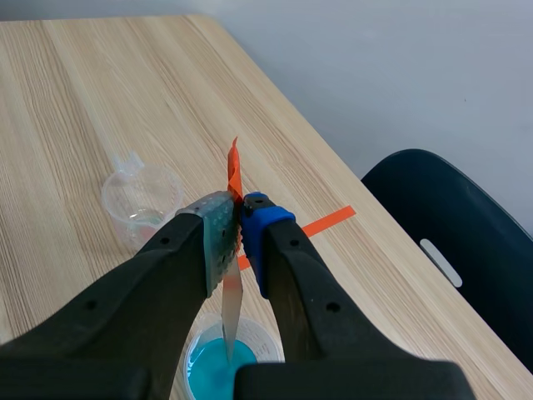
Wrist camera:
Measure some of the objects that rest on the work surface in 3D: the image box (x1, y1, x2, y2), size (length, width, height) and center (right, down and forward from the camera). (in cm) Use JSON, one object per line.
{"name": "clear plastic cup", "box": [102, 152, 183, 250], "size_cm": [15.4, 9.9, 8.1], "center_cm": [-16.8, -2.0, 45.9]}

